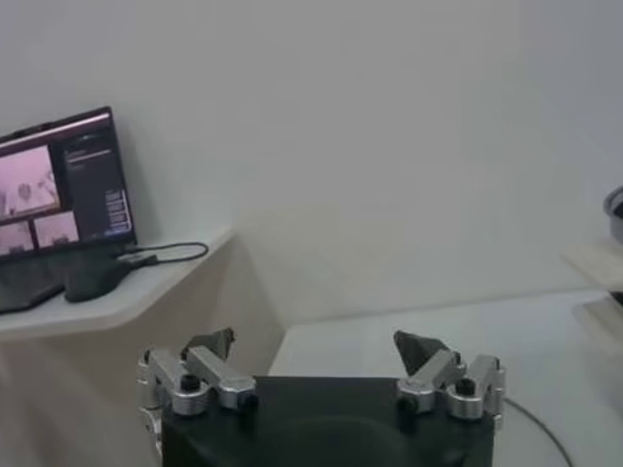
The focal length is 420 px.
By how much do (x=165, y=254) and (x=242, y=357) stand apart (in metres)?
0.300

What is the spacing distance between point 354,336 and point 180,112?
0.495 meters

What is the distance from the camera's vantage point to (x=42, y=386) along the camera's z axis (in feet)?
3.162

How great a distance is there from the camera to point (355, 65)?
66.3cm

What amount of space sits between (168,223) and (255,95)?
29.5 centimetres

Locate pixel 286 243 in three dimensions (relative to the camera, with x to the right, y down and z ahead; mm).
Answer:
(-47, 17, 759)

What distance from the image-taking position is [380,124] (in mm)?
678

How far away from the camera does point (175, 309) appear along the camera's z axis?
2.748 feet

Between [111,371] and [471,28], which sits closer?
[471,28]

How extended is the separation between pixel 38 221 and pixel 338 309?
607 mm

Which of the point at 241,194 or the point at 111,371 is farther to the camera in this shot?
the point at 111,371

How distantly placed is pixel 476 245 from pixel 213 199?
465mm

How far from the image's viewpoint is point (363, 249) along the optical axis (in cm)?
73.3

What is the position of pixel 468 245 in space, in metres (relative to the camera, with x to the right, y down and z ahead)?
(0.260, 0.020, 0.697)

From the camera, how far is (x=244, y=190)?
29.54 inches

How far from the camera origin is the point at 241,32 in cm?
68.3

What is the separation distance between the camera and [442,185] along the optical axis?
2.243 ft

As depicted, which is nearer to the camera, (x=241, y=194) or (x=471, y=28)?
(x=471, y=28)

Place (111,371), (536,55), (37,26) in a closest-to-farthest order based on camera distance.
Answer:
(536,55) < (37,26) < (111,371)

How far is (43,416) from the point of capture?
3.256 ft

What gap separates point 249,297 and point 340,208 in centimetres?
24.9

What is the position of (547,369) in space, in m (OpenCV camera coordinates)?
(0.289, 0.167, 0.515)

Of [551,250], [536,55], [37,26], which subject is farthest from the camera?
[37,26]
